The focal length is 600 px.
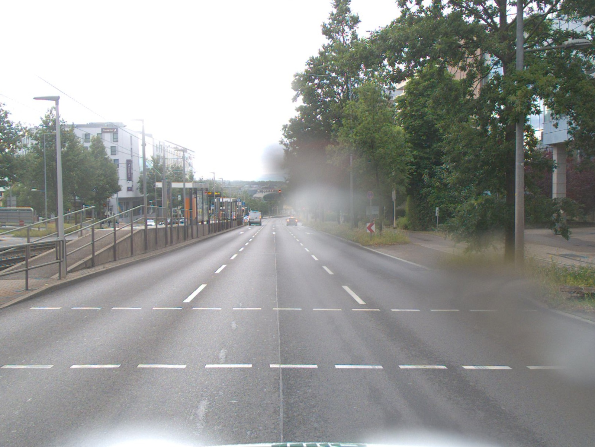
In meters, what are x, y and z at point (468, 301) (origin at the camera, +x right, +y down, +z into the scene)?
(3.34, 1.44, 11.82)

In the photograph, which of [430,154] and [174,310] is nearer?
[174,310]

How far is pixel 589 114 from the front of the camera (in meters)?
14.0

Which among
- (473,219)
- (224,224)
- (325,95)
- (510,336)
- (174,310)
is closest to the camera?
(510,336)

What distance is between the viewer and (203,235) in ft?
144

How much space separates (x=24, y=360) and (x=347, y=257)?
1888 centimetres

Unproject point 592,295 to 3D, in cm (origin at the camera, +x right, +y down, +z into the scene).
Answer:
(544, 126, 1118)

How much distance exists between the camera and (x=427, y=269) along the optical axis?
1906 cm

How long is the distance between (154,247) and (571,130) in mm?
17240

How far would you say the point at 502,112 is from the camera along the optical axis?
16.7m

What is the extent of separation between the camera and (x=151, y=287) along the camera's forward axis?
13.4 metres

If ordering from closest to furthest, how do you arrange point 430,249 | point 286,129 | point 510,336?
point 510,336, point 430,249, point 286,129

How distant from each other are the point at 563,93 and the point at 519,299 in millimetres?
4887

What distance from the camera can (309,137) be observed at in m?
47.7

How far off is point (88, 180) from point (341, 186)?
44.6 metres

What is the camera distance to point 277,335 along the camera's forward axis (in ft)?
26.4

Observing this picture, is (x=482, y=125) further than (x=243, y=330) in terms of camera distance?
Yes

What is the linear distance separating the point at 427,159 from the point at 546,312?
39.4 m

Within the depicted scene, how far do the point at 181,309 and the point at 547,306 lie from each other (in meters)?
6.52

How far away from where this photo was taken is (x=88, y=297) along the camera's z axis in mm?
11744

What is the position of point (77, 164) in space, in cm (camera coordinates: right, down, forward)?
(-2700, -688, 7318)

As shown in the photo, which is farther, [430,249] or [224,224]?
[224,224]

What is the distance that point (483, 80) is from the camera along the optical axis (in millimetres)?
17985
